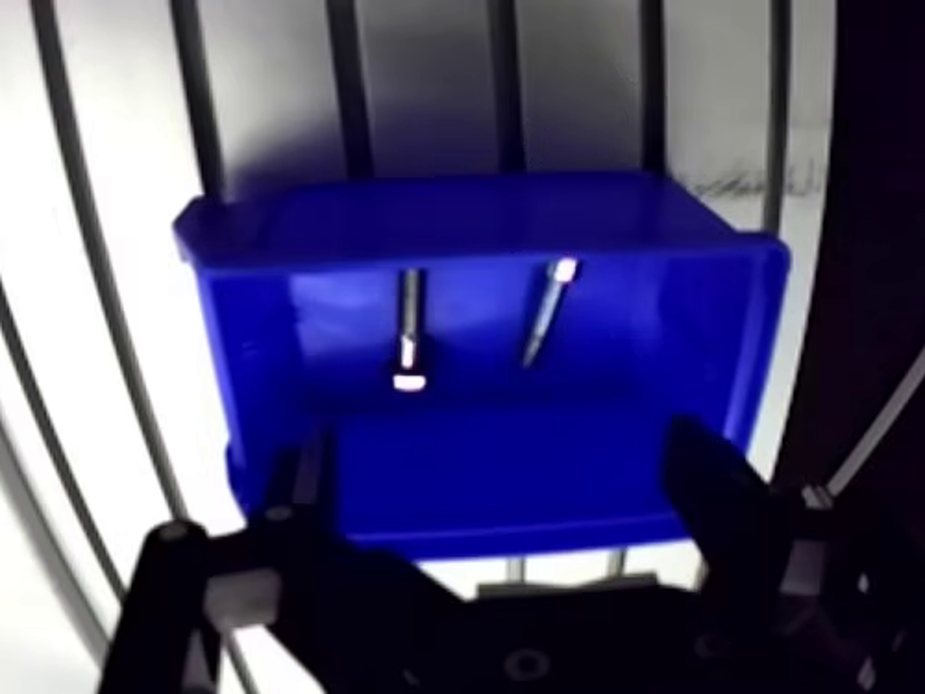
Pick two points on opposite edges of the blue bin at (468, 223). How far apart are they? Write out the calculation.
Actual size ≈ 11.9 cm
Opposite edges: (478, 177), (495, 556)
Size in the image = √((495 − 478)² + (556 − 177)²) = 379 px
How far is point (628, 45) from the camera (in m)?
0.205
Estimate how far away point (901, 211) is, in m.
1.115
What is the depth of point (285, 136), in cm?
22.3
